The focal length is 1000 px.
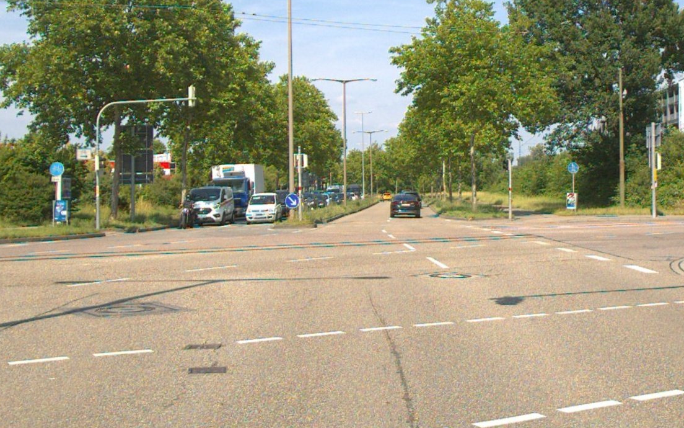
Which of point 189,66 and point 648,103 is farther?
point 648,103

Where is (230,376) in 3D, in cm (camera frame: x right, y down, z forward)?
(-88, 124, 815)

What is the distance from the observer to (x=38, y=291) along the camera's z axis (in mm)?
15123

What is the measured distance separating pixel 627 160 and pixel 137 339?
54.8 meters

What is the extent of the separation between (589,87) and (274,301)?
174ft

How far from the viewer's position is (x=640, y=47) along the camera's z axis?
6221cm

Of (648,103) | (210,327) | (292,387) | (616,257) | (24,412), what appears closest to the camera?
(24,412)

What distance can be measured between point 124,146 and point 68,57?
524cm

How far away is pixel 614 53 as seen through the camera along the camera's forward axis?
6258cm

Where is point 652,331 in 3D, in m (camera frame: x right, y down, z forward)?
(3.20, 1.16, 10.14)

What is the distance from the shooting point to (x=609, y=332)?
10.2 m

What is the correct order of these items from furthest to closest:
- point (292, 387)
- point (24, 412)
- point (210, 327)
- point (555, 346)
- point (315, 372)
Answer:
point (210, 327) → point (555, 346) → point (315, 372) → point (292, 387) → point (24, 412)

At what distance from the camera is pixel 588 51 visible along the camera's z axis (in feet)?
204

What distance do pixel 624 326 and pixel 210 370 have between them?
4.62 meters

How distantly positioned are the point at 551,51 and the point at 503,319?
4865cm

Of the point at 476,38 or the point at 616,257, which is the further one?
the point at 476,38

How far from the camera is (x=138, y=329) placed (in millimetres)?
10797

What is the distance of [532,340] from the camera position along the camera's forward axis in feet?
31.9

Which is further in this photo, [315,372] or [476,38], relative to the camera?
[476,38]

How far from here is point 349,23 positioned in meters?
27.2

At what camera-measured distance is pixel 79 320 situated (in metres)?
11.6

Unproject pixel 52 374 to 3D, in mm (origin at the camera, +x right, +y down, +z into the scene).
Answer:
(-2312, 1224, 8322)

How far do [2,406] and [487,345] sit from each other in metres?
4.29
